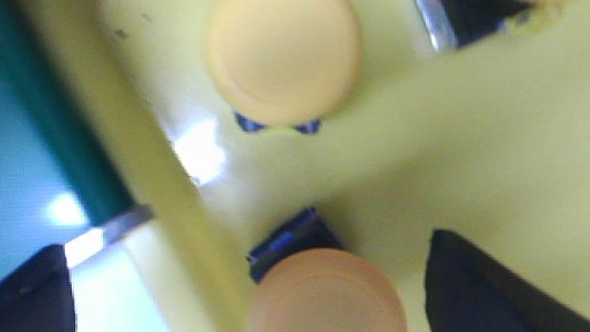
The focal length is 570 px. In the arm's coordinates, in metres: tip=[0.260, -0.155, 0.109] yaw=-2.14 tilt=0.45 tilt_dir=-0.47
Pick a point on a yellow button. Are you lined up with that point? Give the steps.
Yellow button: pixel (285, 29)
Going straight down, the gripper lands at: (267, 245)
Gap right in the picture ≈ 0.007 m
Gap up in the picture ≈ 0.056 m
Picture right, in the arm's axes = (cos(yaw), sin(yaw)) = (cos(-2.14), sin(-2.14)) = (-0.539, -0.842)
Picture up, in the arm's axes = (-sin(yaw), cos(yaw)) = (0.842, -0.539)
Move = gap right × picture right + gap up × picture up = 0.007 × (-0.539, -0.842) + 0.056 × (0.842, -0.539) = (0.043, -0.036) m
Goal = tip + move = (0.260, -0.155) + (0.043, -0.036) = (0.303, -0.191) m
Length of the move = √(0.043² + (-0.036)²) = 0.056 m
Lined up (within 0.02 m)? 0.056 ≥ 0.02, so no
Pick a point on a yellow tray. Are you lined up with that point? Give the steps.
Yellow tray: pixel (485, 140)
Going straight down, the gripper lands at: (267, 245)
Gap right in the picture ≈ 0.078 m
Gap up in the picture ≈ 0.033 m
Picture right, in the arm's axes = (cos(yaw), sin(yaw)) = (cos(-2.14), sin(-2.14)) = (-0.539, -0.842)
Picture up, in the arm's axes = (-sin(yaw), cos(yaw)) = (0.842, -0.539)
Move = gap right × picture right + gap up × picture up = 0.078 × (-0.539, -0.842) + 0.033 × (0.842, -0.539) = (-0.014, -0.083) m
Goal = tip + move = (0.260, -0.155) + (-0.014, -0.083) = (0.246, -0.238) m
Length of the move = √((-0.014)² + (-0.083)²) = 0.084 m
Lined up (within 0.02 m)? 0.084 ≥ 0.02, so no
